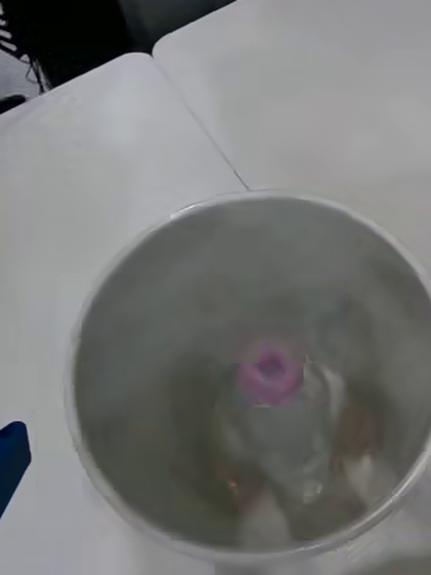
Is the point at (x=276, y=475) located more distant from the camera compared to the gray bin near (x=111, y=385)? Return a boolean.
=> True
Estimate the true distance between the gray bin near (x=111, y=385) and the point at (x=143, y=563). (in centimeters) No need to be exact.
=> approx 21 centimeters
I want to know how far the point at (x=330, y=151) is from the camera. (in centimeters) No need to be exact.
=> Close to 64 centimeters.
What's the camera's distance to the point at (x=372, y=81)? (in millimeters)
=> About 682 millimeters.
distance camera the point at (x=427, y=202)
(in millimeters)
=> Around 578 millimeters.
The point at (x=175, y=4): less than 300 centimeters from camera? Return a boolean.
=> True
